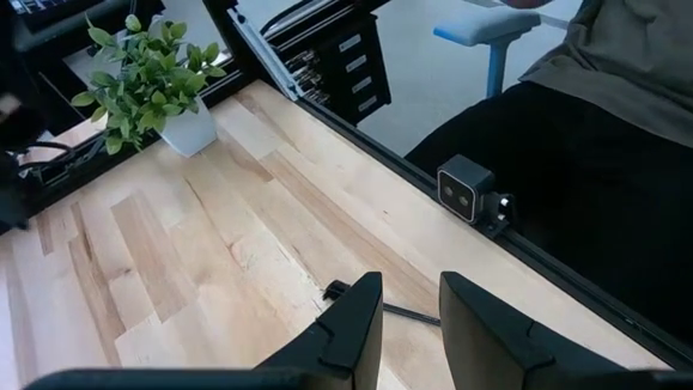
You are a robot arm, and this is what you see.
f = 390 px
Projected onto the approach axis, the distance from the fingertips to the green plant @ <143, 96> comes to 35.2 centimeters.
The lateral and vertical move bringing the gripper in line with the green plant @ <143, 96> is 27.3 centimeters left and 3.8 centimeters up.
